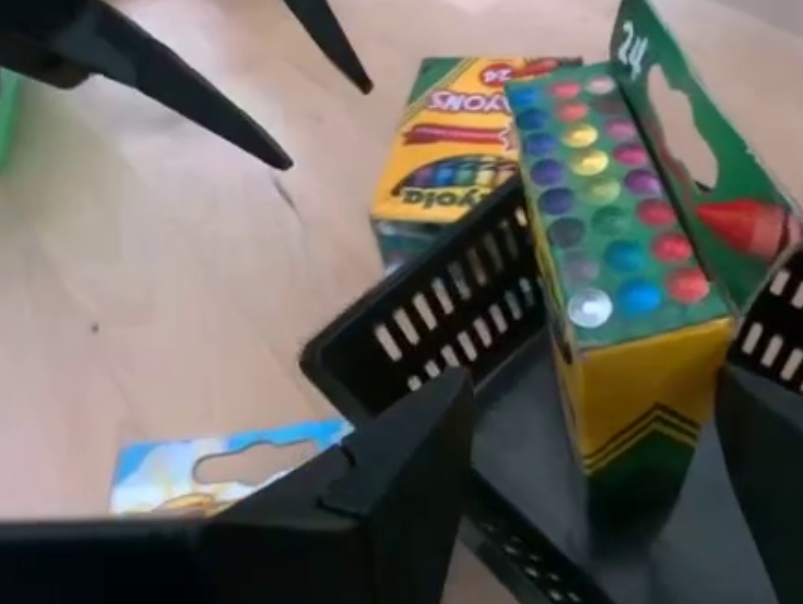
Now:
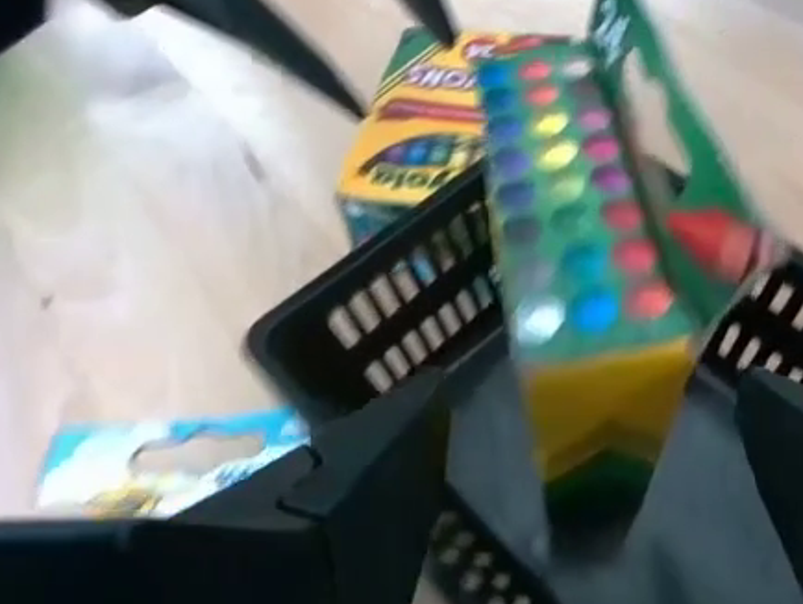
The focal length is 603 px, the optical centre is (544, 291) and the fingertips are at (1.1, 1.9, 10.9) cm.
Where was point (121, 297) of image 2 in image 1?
[163, 320]
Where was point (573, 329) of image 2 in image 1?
[621, 315]
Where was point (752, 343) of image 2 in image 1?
[774, 340]
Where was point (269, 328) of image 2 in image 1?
[324, 344]
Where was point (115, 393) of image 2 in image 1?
[164, 411]
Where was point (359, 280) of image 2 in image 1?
[403, 296]
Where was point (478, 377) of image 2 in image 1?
[507, 386]
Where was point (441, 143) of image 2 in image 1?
[467, 163]
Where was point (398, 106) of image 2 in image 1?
[423, 130]
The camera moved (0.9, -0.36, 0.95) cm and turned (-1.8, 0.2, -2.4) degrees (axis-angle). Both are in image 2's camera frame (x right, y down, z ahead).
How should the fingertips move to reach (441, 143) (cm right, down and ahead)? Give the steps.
Same point in image 1: (467, 163)
Lens distortion: small
Without the rotation = (467, 163) rotated by (1.8, -0.2, 2.4) degrees = (470, 140)
Disparity in x = 470 − 441 = 29 px
Pixels from centre = 470 − 544 = -74 px
Depth = (focal length × move right − pixels from centre × move ahead) / disparity = (603 × 0.9 − (-74) × 0.95) / 29 = (542.7 − (-70.3)) / 29 = 613 / 29 = 21.1 cm
Right of the camera = (x − centre x) × depth / focal length = (441 − 544) × 21.1 / 603 = -3.6 cm
Down from the camera = (y − centre y) × depth / focal length = (143 − 291) × 21.1 / 603 = -5.2 cm
From the fingertips = (right, down, depth) − fingertips = (-3.6, -5.2, 21.1) − (1.1, 1.9, 10.9) = (-4.7, -7.1, 10.2) cm
Between the fingers? no
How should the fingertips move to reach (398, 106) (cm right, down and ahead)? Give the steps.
Same point in image 1: (423, 130)
Lens distortion: small
Without the rotation = (423, 130) rotated by (1.8, -0.2, 2.4) degrees = (427, 104)
Disparity in x = 427 − 398 = 29 px
Pixels from centre = 427 − 544 = -117 px
Depth = (focal length × move right − pixels from centre × move ahead) / disparity = (603 × 0.9 − (-117) × 0.95) / 29 = (542.7 − (-111.15)) / 29 = 653.85 / 29 = 22.5 cm
Right of the camera = (x − centre x) × depth / focal length = (398 − 544) × 22.5 / 603 = -5.4 cm
Down from the camera = (y − centre y) × depth / focal length = (106 − 291) × 22.5 / 603 = -6.9 cm
From the fingertips = (right, down, depth) − fingertips = (-5.4, -6.9, 22.5) − (1.1, 1.9, 10.9) = (-6.5, -8.8, 11.6) cm
Between the fingers? no
